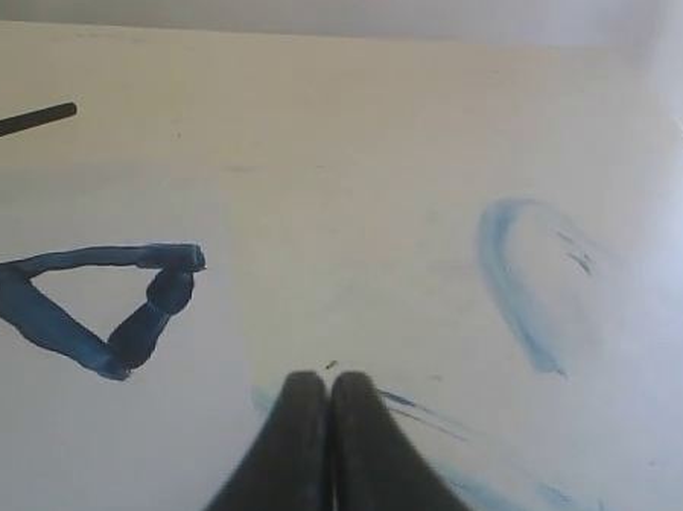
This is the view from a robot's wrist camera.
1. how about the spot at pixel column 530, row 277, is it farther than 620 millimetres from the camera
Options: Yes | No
No
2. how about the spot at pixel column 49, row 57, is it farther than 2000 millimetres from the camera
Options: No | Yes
No
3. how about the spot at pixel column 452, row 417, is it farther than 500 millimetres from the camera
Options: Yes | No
No
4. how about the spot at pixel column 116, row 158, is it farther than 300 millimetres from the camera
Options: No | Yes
Yes
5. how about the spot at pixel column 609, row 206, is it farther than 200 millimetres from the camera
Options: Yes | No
Yes
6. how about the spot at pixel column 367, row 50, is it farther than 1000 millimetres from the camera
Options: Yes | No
No
